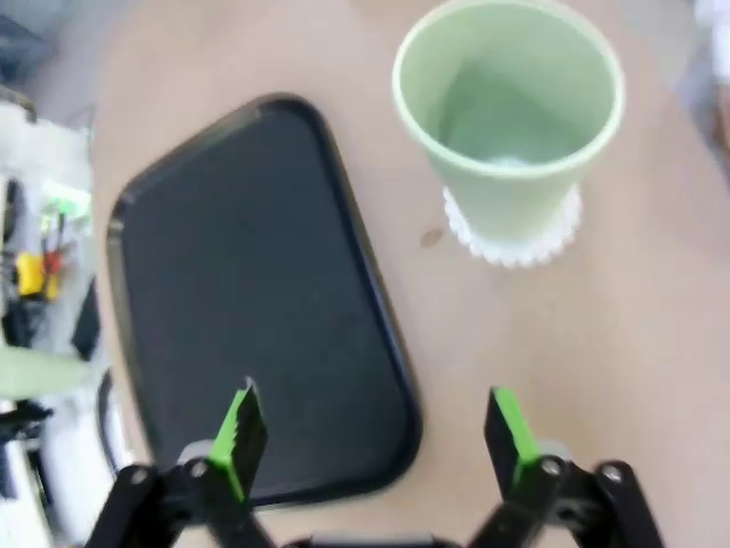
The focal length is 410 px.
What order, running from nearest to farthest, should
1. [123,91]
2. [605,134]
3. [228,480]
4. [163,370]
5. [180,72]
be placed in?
[228,480]
[605,134]
[163,370]
[180,72]
[123,91]

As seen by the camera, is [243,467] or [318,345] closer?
[243,467]

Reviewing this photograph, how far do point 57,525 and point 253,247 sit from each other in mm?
843

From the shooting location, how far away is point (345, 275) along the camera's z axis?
29.9 cm

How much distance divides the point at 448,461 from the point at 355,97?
0.960ft

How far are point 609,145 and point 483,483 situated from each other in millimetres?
259

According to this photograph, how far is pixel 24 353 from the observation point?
1.564 feet

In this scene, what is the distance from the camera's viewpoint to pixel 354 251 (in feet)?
0.973

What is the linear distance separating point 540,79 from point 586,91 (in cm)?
3.1

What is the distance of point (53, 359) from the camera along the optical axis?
52.9 centimetres

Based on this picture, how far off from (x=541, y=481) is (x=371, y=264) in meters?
0.215

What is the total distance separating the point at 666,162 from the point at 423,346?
0.229m

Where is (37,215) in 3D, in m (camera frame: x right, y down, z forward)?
(-0.606, -0.135, 0.575)

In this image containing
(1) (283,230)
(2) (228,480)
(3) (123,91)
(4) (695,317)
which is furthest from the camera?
(3) (123,91)

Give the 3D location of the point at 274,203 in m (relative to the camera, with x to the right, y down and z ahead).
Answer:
(-0.076, -0.069, 0.324)

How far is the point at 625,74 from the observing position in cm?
25.4

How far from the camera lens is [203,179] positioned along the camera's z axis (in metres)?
0.352

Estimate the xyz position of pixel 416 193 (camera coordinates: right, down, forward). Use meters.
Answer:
(0.035, -0.070, 0.295)

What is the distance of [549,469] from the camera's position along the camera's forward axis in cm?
9.0

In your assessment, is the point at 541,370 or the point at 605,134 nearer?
the point at 605,134

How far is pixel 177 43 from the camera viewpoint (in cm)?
40.9

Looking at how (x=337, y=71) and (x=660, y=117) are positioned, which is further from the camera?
(x=337, y=71)

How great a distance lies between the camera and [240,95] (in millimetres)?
359
